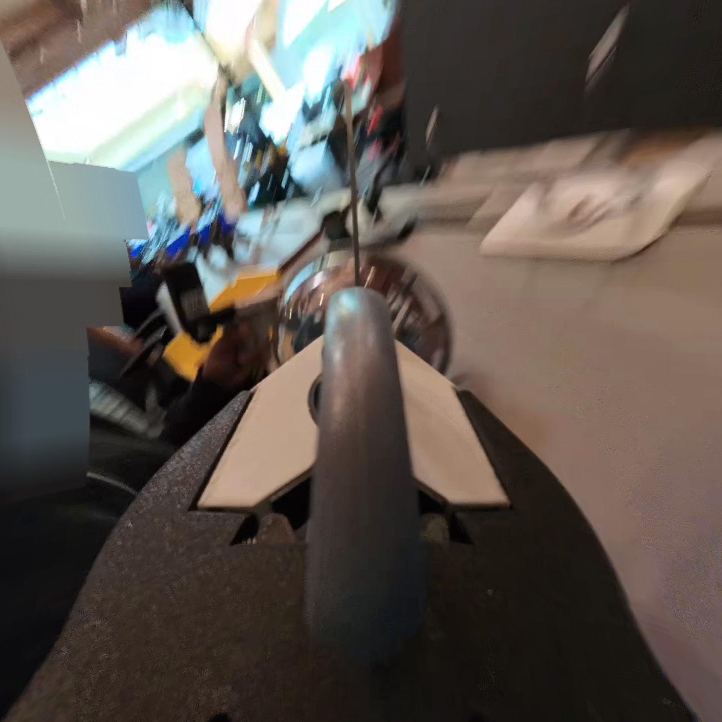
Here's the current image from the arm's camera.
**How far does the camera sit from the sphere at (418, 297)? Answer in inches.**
11.9 in

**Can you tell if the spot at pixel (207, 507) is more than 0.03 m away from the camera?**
Yes

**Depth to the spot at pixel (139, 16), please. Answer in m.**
4.367 m

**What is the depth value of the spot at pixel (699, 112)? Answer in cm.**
22.9 cm

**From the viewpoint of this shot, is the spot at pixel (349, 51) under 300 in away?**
Yes

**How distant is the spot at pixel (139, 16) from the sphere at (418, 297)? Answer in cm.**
715.2 cm

